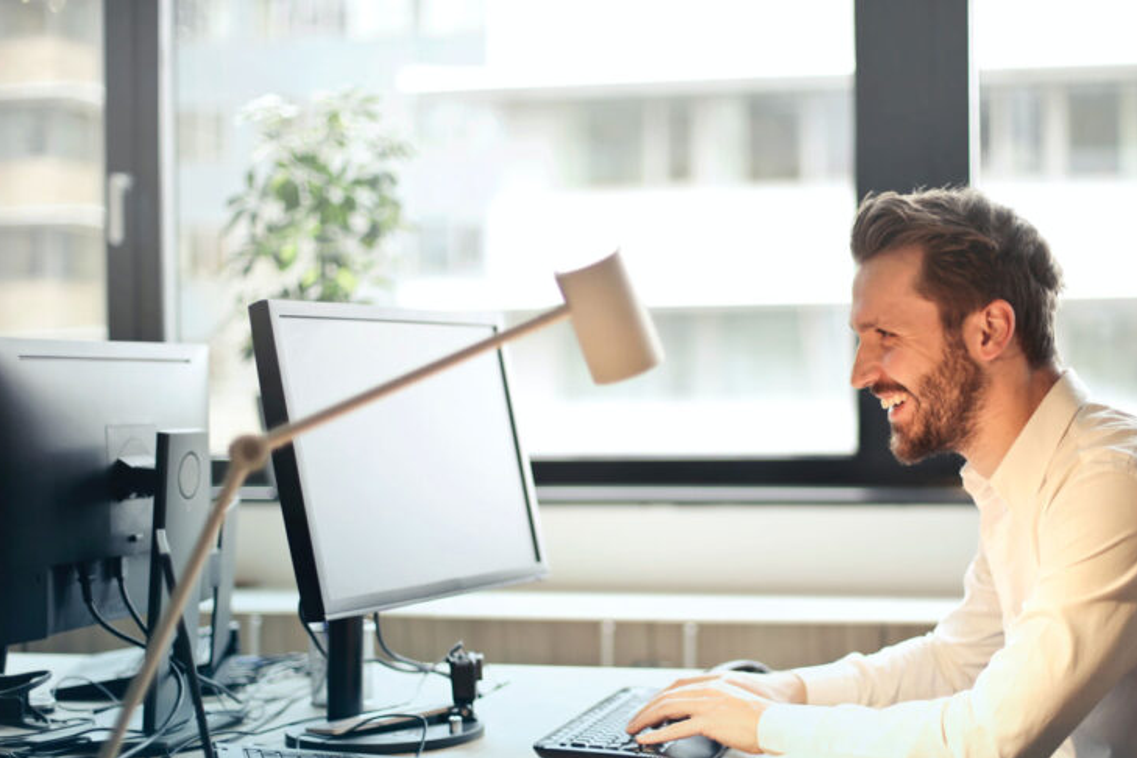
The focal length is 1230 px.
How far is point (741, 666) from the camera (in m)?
1.721
